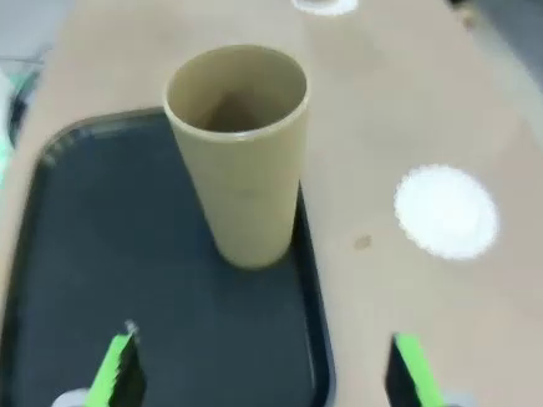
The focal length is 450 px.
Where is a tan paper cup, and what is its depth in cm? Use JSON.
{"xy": [236, 102], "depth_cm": 30.3}
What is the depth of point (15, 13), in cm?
239.9
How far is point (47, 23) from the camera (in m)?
2.256
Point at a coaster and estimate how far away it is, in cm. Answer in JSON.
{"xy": [446, 212], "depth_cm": 38.4}
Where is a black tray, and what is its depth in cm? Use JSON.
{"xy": [113, 249], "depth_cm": 38.1}
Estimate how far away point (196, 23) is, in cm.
57.2
